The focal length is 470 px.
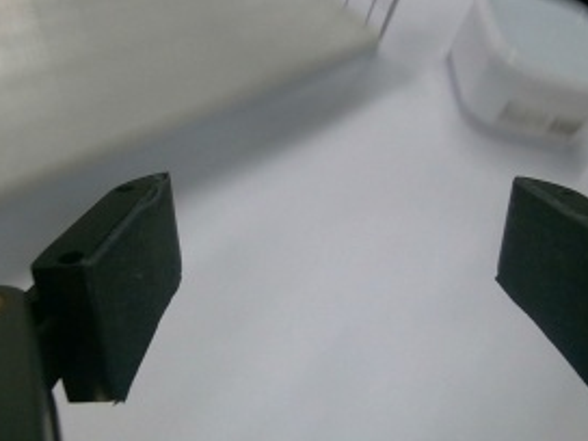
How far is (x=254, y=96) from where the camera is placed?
319 mm

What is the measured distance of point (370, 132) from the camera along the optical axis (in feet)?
1.079

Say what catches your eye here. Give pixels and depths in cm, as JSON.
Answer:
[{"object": "pale rounded box", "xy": [543, 59], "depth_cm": 31.7}]

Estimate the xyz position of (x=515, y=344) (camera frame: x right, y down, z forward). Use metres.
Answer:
(0.123, 0.069, 0.257)

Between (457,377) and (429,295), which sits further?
(429,295)

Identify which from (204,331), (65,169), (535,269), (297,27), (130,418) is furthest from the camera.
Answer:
(297,27)

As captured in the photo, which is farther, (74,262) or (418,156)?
(418,156)

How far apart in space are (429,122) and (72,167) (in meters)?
0.247

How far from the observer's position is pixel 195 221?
256 millimetres

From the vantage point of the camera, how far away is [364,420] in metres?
0.214

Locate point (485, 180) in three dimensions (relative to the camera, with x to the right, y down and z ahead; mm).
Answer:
(137, -29, 330)

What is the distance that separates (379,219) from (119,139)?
0.156m

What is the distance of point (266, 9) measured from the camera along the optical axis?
0.366 meters

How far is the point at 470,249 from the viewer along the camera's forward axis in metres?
0.289

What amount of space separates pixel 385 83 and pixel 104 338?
1.102 ft

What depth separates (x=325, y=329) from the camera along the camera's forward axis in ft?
0.773

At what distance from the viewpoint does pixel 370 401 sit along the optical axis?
0.220 metres

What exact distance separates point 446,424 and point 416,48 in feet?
1.030
